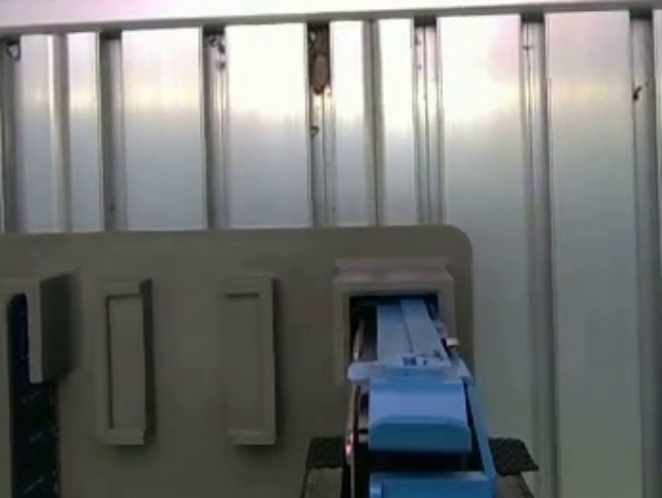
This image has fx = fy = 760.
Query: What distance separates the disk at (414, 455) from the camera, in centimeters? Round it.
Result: Roughly 14 centimeters
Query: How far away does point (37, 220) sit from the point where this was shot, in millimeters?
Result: Roughly 293 millimeters
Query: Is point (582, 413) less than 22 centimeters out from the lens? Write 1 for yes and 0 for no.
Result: 0
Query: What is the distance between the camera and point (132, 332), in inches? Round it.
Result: Roughly 11 inches
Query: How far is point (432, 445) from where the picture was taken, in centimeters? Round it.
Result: Roughly 14 centimeters
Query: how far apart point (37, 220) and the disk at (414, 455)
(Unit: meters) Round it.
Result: Roughly 0.21 meters
